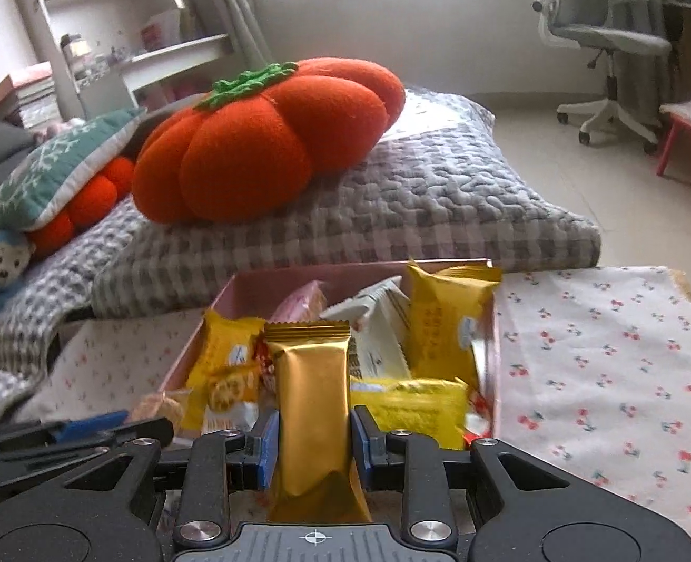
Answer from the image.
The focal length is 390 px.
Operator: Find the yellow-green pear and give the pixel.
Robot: I can't answer that: there isn't a yellow-green pear in the photo.
Operator: Give me the range from the camera to the spot at pixel (40,322).
Robot: About 17 inches.
Operator: Depth comparison between the spot at pixel (54,75) and the spot at pixel (151,301): which is farther?
Robot: The spot at pixel (54,75).
Operator: Where in the image can you see an orange pumpkin cushion?
Robot: (263,143)
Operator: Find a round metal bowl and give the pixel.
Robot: This photo doesn't show any round metal bowl.
Operator: Give a pixel on the gold foil bar, and its distance along the optical axis in inches.
Robot: (313,389), 5 inches
